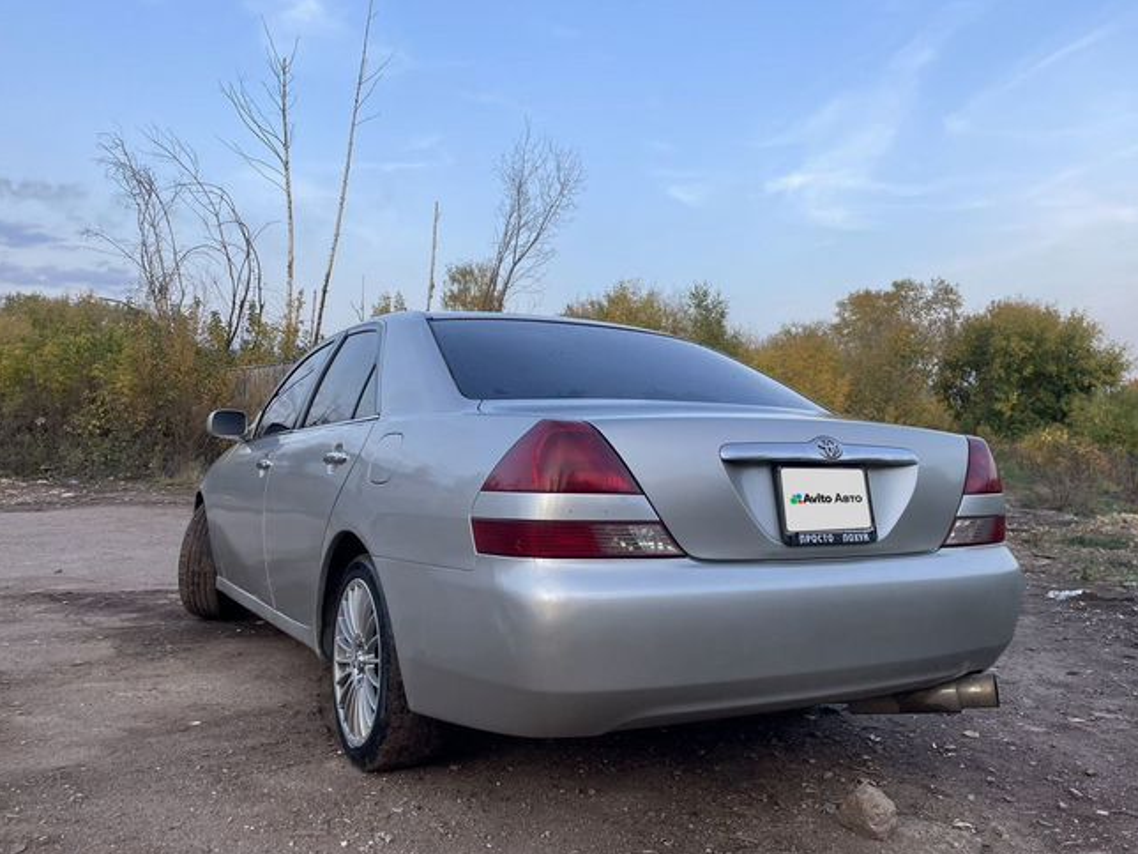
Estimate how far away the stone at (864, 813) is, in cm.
252.9
